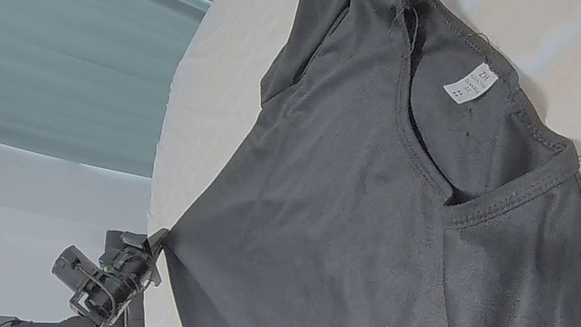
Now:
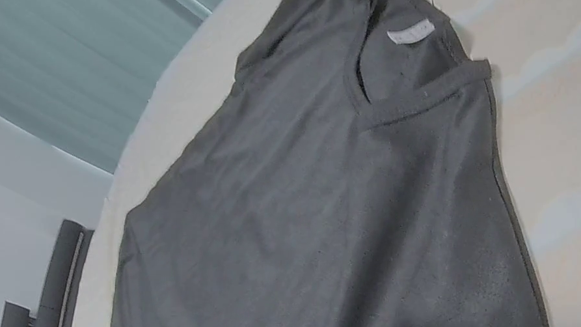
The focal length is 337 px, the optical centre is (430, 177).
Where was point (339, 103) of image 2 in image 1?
[400, 161]
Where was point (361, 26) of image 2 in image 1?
[403, 61]
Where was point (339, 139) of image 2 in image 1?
[411, 209]
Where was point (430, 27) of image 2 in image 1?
[491, 75]
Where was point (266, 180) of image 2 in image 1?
[336, 241]
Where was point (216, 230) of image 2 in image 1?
[291, 285]
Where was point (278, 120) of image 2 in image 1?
[332, 171]
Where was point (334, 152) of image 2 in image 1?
[408, 224]
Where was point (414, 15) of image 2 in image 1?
[466, 53]
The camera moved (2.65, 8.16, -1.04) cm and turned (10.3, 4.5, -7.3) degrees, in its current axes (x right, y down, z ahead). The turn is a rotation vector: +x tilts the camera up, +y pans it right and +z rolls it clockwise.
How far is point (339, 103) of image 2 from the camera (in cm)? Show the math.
Match in image 1: (400, 161)
Lens distortion: small
Corrected for the turn = (400, 161) rotated by (-10.3, -4.5, 7.3) degrees = (371, 216)
Shift in y = 216 - 103 = 113 px
Pixels from centre = 216 - 177 = 39 px
Depth = (focal length * move down - pixels from centre * move ahead) / shift = (337 * 8.16 - 39 * (-1.04)) / 113 = (2749.92 - (-40.56)) / 113 = 2790.48 / 113 = 24.7 cm
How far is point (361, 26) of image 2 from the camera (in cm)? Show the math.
Match in image 1: (403, 61)
Lens distortion: too large to triangulate
Depth ~ 26.4 cm
